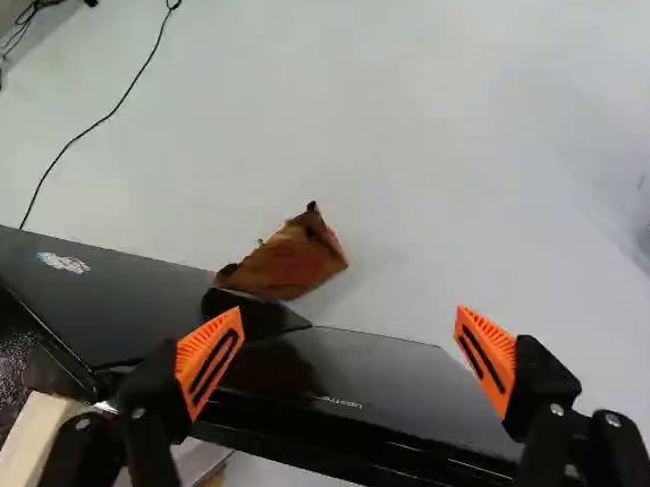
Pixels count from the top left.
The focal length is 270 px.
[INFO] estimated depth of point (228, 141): 137 centimeters
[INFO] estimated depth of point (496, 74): 111 centimeters
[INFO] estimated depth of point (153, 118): 152 centimeters
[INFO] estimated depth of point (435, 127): 112 centimeters
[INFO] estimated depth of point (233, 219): 126 centimeters
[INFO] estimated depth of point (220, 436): 26 centimeters
